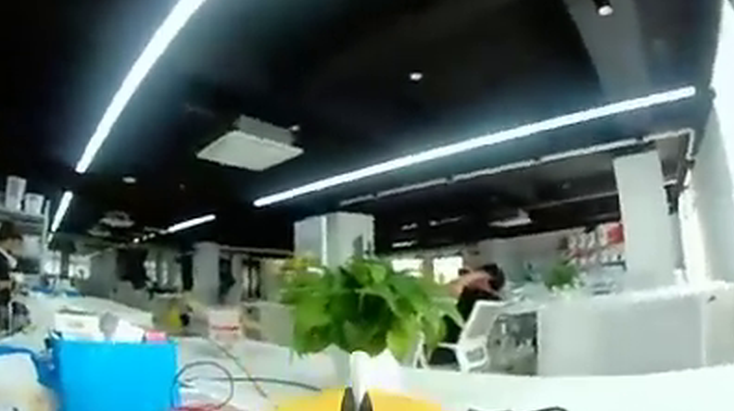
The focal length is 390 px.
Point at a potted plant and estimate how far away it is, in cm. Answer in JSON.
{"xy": [366, 308], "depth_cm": 73.0}
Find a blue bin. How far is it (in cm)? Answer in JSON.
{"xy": [112, 384], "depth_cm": 46.9}
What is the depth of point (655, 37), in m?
2.37
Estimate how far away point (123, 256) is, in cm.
533.3
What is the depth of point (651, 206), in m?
4.22
